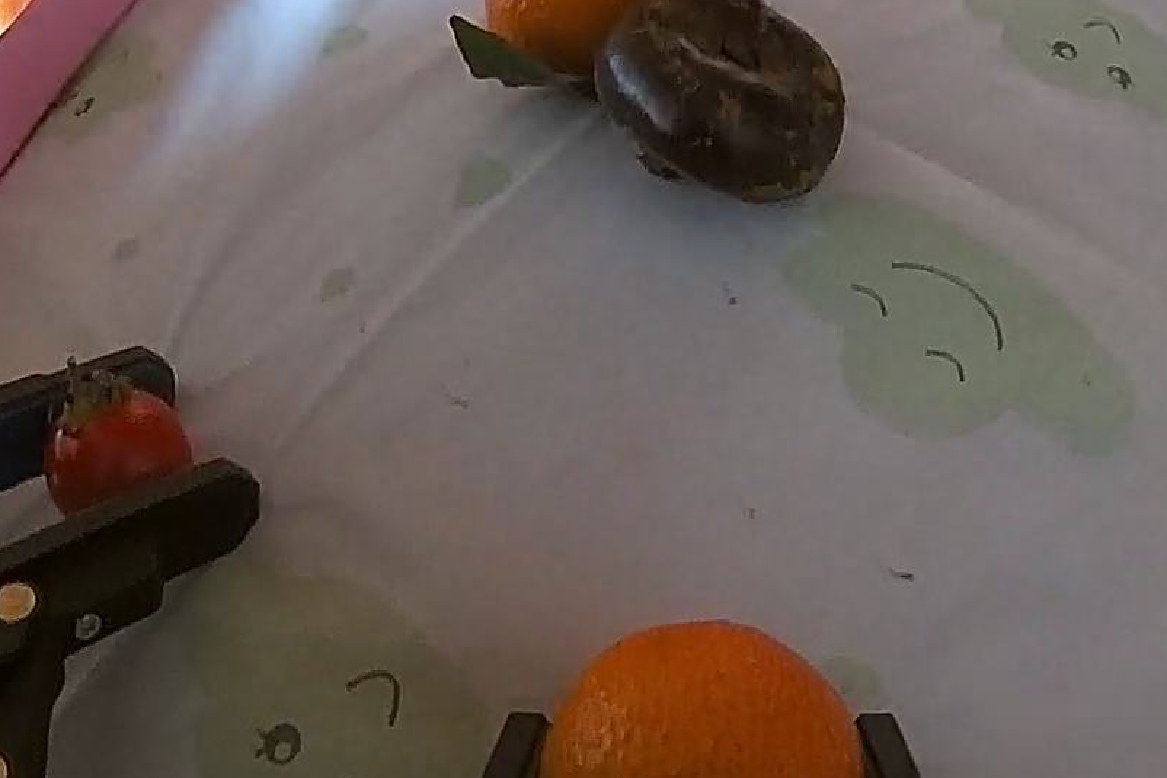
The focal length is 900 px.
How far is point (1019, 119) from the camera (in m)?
0.170
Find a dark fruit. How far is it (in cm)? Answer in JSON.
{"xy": [721, 90], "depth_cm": 13.8}
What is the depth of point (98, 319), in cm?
15.8
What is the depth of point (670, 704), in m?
0.095
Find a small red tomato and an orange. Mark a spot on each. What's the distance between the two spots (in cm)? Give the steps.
Small red tomato: at (115, 438), depth ≈ 12.2 cm
Orange: at (697, 759), depth ≈ 9.2 cm
Offset in the image plane ≈ 10.1 cm
Depth offset = 12.2 − 9.2 = 3.0 cm
Total distance = √(offset in the image plane² + depth offset²) = √(10.1² + 3.0²) = 10.5 cm
